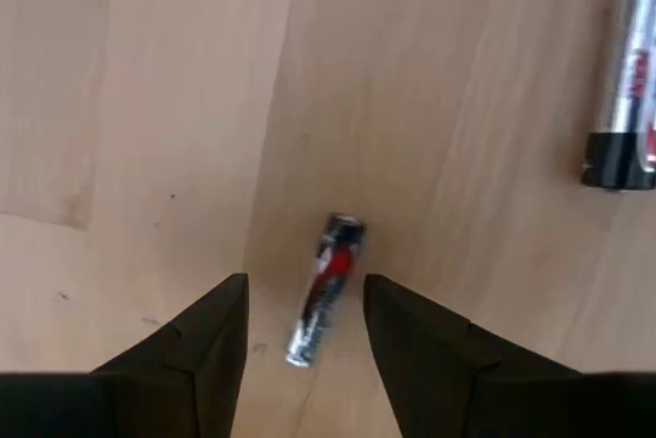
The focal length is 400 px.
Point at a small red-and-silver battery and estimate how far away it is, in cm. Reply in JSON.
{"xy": [326, 274], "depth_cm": 11.1}
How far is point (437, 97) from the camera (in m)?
0.101
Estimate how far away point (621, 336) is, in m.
0.111
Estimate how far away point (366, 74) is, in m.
0.101
